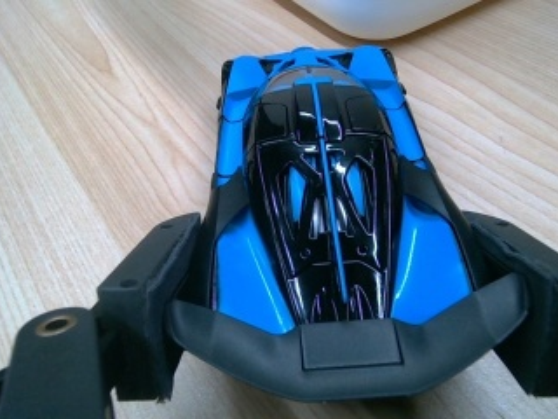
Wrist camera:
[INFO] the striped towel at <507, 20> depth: Not in view
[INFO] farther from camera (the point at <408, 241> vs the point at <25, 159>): The point at <25, 159>
